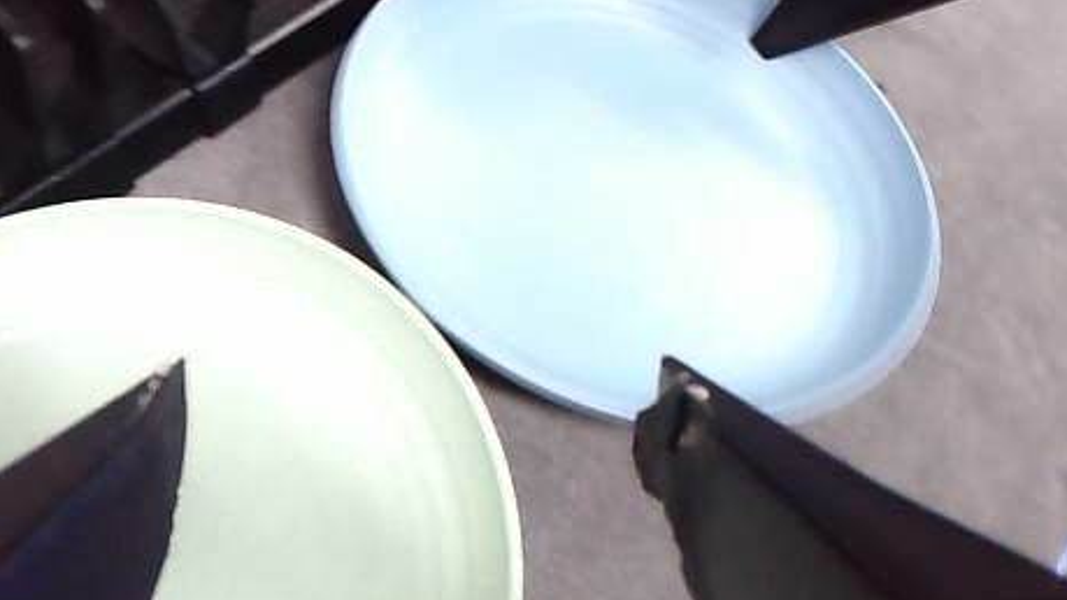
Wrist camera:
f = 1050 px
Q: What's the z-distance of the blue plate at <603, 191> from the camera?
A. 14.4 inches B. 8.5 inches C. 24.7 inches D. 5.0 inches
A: A.
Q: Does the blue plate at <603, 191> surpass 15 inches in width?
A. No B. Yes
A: A.
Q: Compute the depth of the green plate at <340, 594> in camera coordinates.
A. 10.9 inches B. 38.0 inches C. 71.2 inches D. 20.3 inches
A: A.
